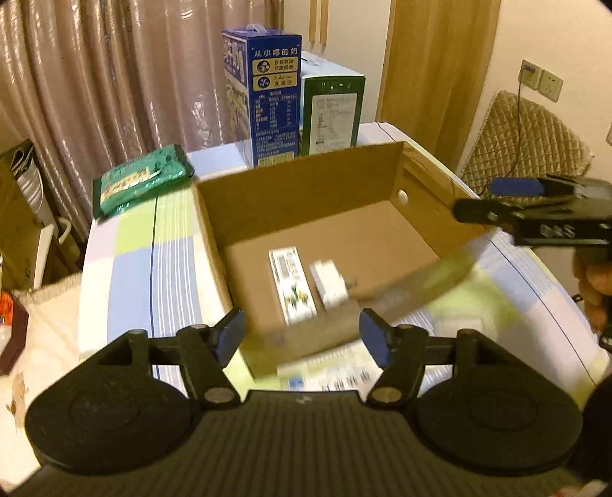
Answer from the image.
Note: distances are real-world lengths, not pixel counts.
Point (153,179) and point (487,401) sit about 563 millimetres from each other.
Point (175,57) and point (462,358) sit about 1481 millimetres from each other.
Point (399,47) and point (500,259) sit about 591 millimetres from each other.
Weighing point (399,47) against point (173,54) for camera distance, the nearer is point (399,47).
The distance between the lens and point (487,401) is 49 millimetres.
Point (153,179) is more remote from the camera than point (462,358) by 407 millimetres.
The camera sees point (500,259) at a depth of 431 millimetres.
